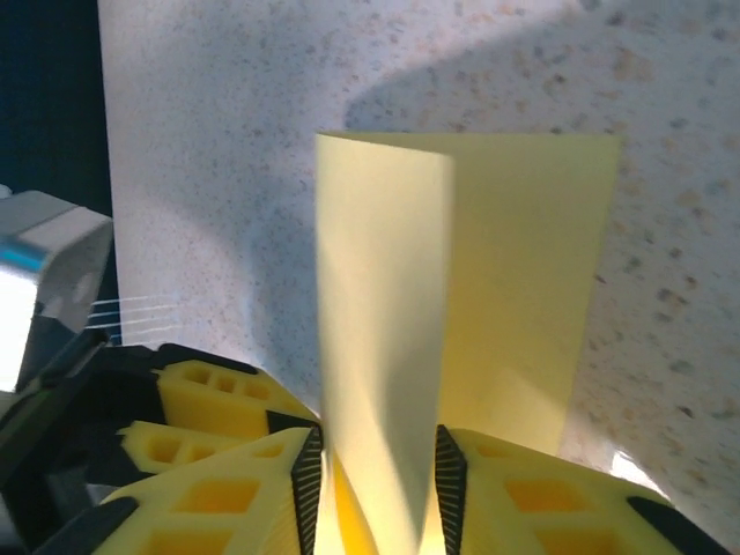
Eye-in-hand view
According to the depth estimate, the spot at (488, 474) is 6.9 cm from the camera.
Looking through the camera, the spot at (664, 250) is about 8.3 cm away.
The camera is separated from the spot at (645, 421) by 8.8 cm.
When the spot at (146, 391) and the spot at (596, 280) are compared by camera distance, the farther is the spot at (146, 391).
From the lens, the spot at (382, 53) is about 13.9 cm away.
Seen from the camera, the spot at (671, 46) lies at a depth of 7.9 cm.
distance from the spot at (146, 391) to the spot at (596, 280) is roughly 14.6 cm
